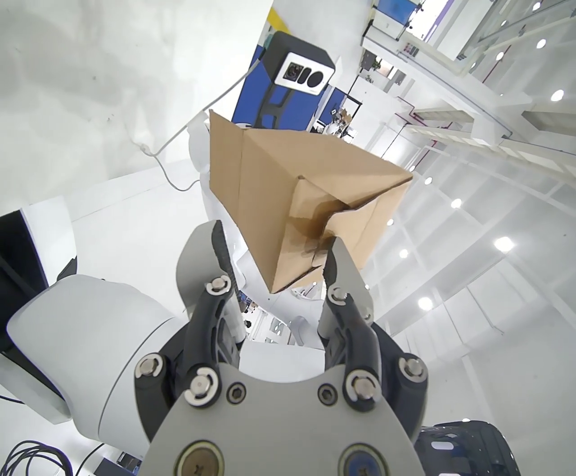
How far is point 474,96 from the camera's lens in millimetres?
4229

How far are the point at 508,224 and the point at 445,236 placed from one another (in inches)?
45.76

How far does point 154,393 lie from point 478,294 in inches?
220.24

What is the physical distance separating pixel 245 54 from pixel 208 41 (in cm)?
14.5

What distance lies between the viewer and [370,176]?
4.41 inches

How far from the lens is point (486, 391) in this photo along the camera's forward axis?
317.4 centimetres

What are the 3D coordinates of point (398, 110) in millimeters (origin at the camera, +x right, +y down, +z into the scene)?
(3540, -4031, 6258)

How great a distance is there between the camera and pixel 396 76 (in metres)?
5.84

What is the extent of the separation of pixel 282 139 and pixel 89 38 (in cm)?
25.1

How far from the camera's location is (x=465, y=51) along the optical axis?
438.2 centimetres

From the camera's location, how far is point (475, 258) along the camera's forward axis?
418.5cm

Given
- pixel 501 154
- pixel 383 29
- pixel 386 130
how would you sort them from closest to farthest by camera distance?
pixel 501 154 → pixel 383 29 → pixel 386 130

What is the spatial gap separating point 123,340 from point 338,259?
1.206 feet

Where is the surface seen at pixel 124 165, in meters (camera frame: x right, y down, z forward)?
(-0.251, -0.127, 0.336)

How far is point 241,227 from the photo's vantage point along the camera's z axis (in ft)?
0.55

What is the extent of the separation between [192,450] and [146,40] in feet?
1.31

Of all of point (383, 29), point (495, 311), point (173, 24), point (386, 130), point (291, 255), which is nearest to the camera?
point (291, 255)

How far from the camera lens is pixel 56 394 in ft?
0.92

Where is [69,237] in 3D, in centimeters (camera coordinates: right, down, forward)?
(-76.7, -2.5, 73.8)

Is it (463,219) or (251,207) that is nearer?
(251,207)

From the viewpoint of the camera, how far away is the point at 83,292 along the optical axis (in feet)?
1.17

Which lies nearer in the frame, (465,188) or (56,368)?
(56,368)
